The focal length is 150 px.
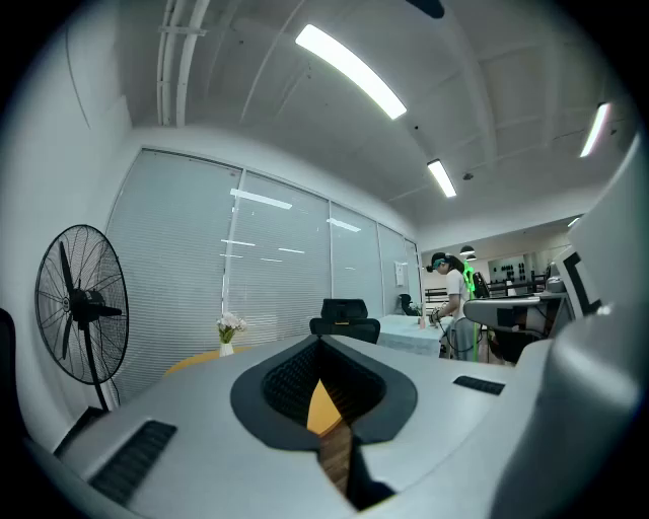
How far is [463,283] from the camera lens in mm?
1178

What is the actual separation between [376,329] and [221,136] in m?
2.382

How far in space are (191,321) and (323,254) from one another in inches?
57.23

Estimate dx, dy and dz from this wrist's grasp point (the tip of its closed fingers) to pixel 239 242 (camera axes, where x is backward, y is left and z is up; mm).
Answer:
(-1144, 756, 202)

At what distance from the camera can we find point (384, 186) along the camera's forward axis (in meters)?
3.233

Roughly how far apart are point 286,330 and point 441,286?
4391mm

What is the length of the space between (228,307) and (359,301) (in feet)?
3.433

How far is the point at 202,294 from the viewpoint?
3.284ft

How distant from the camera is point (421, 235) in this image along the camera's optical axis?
408.8cm

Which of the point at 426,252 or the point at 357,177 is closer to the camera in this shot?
the point at 357,177

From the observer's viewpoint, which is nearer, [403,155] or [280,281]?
[280,281]

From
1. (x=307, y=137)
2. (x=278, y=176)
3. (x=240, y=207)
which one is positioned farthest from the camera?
(x=307, y=137)

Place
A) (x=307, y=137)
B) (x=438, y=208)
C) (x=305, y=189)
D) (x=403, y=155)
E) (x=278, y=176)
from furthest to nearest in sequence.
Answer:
(x=438, y=208), (x=403, y=155), (x=307, y=137), (x=305, y=189), (x=278, y=176)

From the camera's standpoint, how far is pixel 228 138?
125.0 centimetres

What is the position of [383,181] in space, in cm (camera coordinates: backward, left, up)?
(-324.6, -140.5, 183.3)

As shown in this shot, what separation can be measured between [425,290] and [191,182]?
5.335m

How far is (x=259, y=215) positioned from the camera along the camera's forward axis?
1.401 meters

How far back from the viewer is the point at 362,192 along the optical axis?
2.572 meters

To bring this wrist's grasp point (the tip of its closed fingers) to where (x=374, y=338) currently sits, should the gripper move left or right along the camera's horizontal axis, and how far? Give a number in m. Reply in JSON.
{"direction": "right", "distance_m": 0.362}

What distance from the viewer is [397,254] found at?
9.777 ft

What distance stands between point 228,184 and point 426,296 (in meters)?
5.083

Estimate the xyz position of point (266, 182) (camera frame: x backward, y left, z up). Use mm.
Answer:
(-1494, 625, 829)

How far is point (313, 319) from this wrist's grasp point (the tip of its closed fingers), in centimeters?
111.3

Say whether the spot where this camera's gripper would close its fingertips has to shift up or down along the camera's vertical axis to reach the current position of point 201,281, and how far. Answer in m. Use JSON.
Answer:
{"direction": "down", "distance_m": 0.119}

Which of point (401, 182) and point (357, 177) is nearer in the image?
point (357, 177)

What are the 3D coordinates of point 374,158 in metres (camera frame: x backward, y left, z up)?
(-2.658, -1.012, 2.026)

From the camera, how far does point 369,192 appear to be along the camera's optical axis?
2744 millimetres
